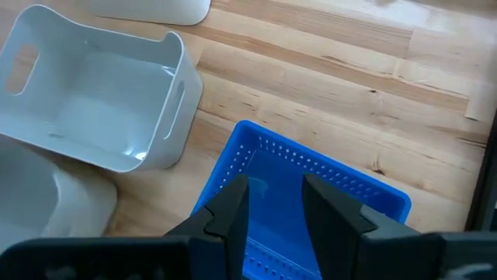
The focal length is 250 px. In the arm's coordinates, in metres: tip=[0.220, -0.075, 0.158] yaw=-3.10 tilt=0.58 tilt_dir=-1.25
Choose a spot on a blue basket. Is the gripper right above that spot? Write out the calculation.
Blue basket: pixel (281, 197)
Spot straight below the gripper: (288, 187)
Offset right in the image ≈ -0.007 m
Offset up in the image ≈ -0.011 m
Image right, in the arm's axes = (cos(yaw), sin(yaw)) = (cos(-3.10), sin(-3.10)) = (-0.999, -0.042)
Image up, in the arm's axes = (-sin(yaw), cos(yaw)) = (0.042, -0.999)
Move = offset right * image right + offset up * image up = -0.007 * (-0.999, -0.042) + (-0.011) * (0.042, -0.999) = (0.007, 0.011) m
Goal = tip + move = (0.220, -0.075) + (0.007, 0.011) = (0.227, -0.064) m
Distance to move = sqrt(0.007^2 + 0.011^2) = 0.013 m
Lined up (within 0.02 m)? 0.013 < 0.02, so yes
